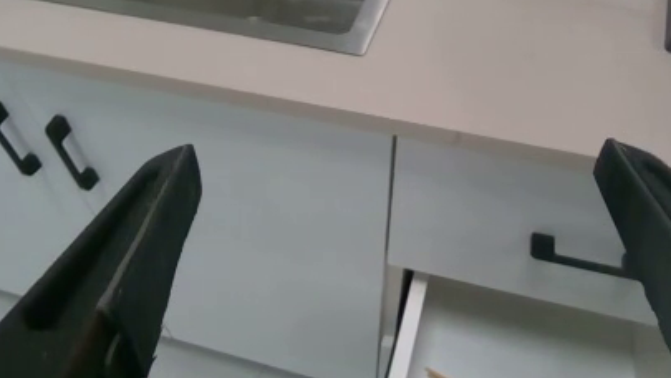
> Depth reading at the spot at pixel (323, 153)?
About 43.4 cm.
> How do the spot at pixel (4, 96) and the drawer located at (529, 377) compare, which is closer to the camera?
The nearer one is the spot at pixel (4, 96).
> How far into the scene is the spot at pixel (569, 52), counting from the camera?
Approximately 41.4 cm.
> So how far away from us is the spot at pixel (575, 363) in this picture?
67.6 cm, roughly.
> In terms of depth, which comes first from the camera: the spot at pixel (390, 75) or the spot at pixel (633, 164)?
It's the spot at pixel (633, 164).
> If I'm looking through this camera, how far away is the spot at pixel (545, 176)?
I'd estimate 38.6 cm.
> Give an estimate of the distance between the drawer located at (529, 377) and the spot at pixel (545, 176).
Somewhere around 38.4 cm.
